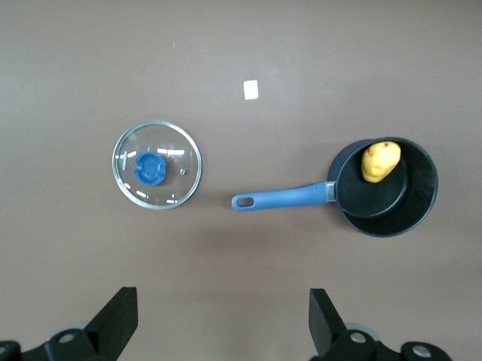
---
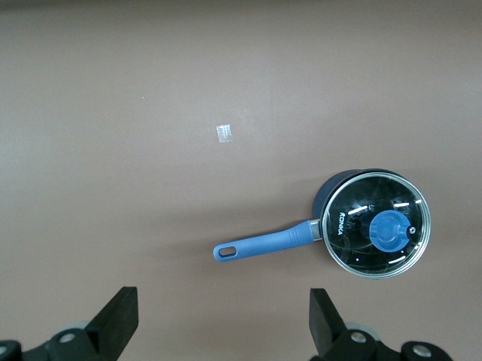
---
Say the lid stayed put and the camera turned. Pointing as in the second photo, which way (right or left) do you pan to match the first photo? right
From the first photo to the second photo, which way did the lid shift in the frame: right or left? right
